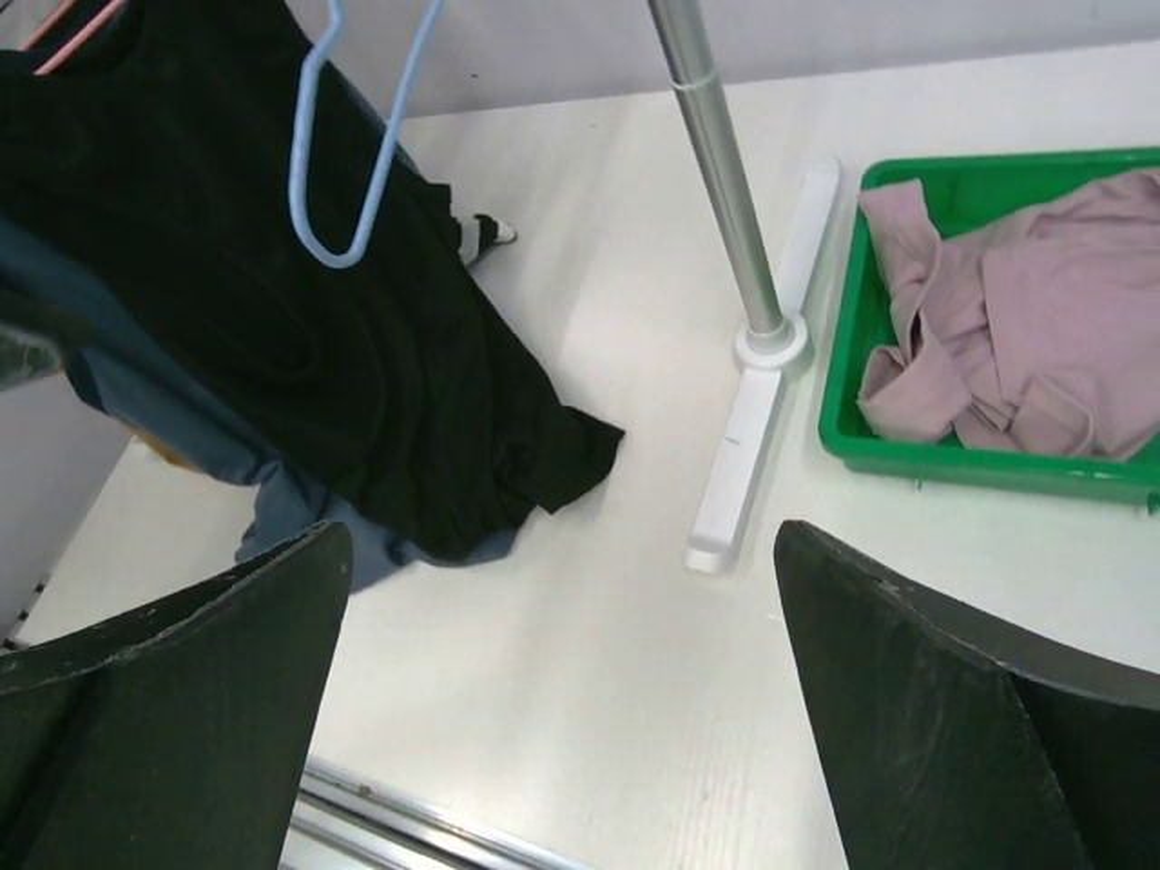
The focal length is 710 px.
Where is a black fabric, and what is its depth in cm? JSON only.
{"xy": [381, 372], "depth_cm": 56.5}
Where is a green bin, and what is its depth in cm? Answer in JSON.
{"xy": [972, 191], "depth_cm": 51.9}
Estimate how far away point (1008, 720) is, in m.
0.072
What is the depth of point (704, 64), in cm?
34.0
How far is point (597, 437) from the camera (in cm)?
55.8
